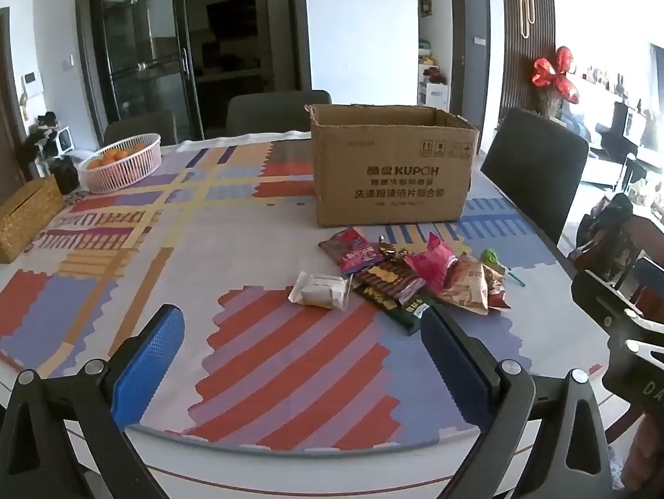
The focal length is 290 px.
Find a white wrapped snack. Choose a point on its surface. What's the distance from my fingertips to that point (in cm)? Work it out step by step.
Where the fingertips would meet: pixel (301, 300), depth ≈ 13.1 cm
White wrapped snack: pixel (319, 290), depth ≈ 28.8 cm
Ahead = object depth - fingertip depth = 28.8 - 13.1 = 15.7 cm
Right of the fingertips ≈ 1.8 cm
Down from the fingertips ≈ 3.2 cm
Straight-line distance = √(ahead² + right² + down²) = √(15.7² + 1.8² + 3.2²) = 16.1 cm
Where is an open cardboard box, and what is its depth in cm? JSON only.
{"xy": [392, 169], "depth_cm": 35.8}
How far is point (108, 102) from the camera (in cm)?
156.3
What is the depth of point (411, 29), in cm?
119.4
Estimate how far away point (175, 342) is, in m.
0.097
